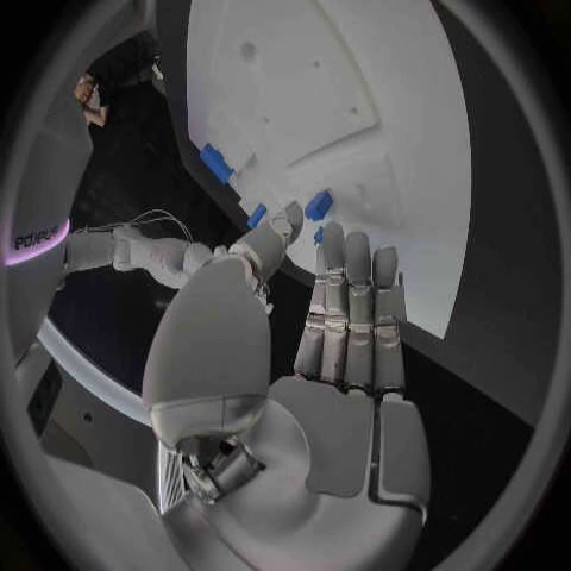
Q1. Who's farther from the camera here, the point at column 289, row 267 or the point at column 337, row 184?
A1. the point at column 289, row 267

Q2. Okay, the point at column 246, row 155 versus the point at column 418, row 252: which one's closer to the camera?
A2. the point at column 418, row 252

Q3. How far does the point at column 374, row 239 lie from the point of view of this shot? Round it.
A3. around 0.15 metres

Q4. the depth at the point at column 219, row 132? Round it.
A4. around 0.15 metres

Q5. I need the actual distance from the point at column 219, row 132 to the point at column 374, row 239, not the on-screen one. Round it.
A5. around 0.20 metres

